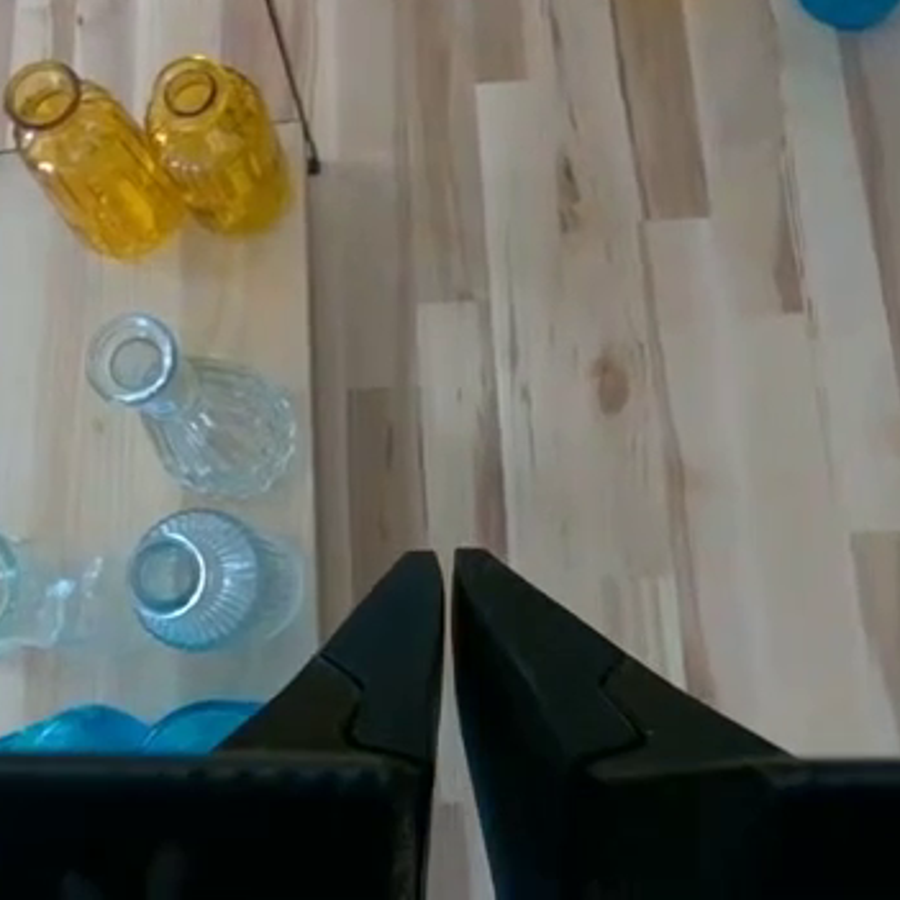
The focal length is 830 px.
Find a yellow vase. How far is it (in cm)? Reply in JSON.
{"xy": [78, 134], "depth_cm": 37.9}
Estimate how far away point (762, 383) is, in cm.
46.4
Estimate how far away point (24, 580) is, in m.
0.30
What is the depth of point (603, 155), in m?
0.50
